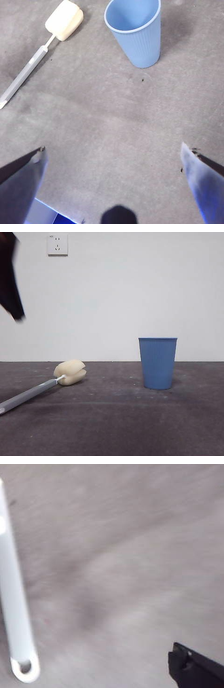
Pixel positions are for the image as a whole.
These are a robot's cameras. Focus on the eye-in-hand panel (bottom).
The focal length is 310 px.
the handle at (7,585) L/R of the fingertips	Left
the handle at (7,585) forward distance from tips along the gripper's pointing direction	0.121 meters
